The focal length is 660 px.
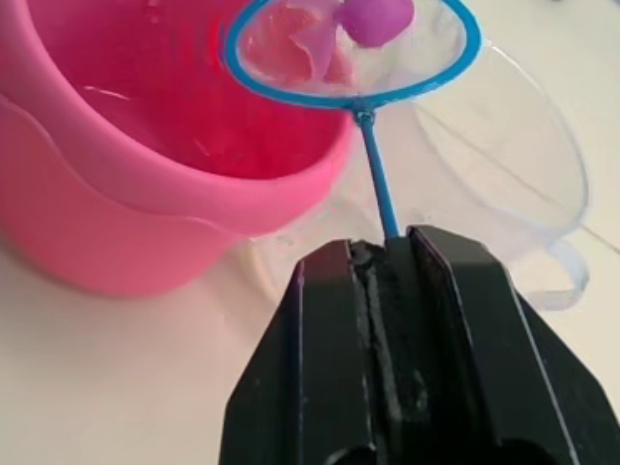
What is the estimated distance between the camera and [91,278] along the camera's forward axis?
0.225m

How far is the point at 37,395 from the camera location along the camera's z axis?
0.692 feet

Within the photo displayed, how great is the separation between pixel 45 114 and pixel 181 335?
10.3 centimetres

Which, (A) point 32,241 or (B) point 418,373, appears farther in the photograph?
(A) point 32,241

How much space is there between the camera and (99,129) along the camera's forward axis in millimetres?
173

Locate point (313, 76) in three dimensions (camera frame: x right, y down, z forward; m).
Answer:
(0.001, -0.046, 0.197)

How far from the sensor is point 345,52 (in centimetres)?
19.9

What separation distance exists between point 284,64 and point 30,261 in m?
0.114

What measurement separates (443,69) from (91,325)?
14.7 cm

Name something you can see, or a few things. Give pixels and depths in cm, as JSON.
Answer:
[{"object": "pink toy fish", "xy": [378, 15], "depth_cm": 19.7}]

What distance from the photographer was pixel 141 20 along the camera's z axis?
243mm

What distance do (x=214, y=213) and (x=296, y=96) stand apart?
0.130ft

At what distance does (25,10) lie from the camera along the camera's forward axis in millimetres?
178

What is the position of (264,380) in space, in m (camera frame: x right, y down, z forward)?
(-0.005, 0.015, 0.064)

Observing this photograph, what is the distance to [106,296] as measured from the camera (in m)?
0.240

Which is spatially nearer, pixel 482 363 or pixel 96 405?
pixel 482 363

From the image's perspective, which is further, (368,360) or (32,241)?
(32,241)

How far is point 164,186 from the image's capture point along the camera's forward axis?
0.178 meters
